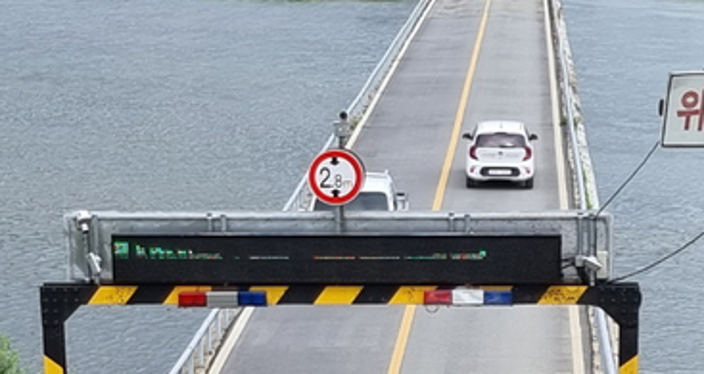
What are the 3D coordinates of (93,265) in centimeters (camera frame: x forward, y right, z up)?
(1631, -253, -77)

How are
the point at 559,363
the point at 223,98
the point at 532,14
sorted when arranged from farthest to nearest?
the point at 532,14 > the point at 223,98 > the point at 559,363

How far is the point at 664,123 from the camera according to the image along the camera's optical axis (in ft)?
50.3

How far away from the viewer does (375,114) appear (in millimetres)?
47388

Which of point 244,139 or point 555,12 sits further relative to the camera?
point 555,12

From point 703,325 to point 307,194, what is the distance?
27.6 ft

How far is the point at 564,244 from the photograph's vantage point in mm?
16389

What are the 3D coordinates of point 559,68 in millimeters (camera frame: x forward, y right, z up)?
(53745, 6795, 3905)

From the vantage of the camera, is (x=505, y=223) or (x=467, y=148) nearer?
(x=505, y=223)

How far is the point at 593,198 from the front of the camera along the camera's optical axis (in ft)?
112

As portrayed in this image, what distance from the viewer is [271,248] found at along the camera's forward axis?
52.9ft

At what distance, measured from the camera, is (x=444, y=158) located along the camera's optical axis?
41.1 meters

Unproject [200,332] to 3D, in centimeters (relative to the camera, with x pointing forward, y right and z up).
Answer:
(2461, -225, -217)

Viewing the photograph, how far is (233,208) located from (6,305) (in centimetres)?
822

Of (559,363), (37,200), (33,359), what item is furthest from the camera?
(37,200)

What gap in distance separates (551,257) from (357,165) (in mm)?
2084

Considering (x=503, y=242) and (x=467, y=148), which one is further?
(x=467, y=148)

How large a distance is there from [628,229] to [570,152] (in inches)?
97.7

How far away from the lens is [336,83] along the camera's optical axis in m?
60.0

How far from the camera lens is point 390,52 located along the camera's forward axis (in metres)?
54.3

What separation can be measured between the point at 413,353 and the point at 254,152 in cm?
2400

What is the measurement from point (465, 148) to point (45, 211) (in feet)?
35.8

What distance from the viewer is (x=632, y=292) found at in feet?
52.4
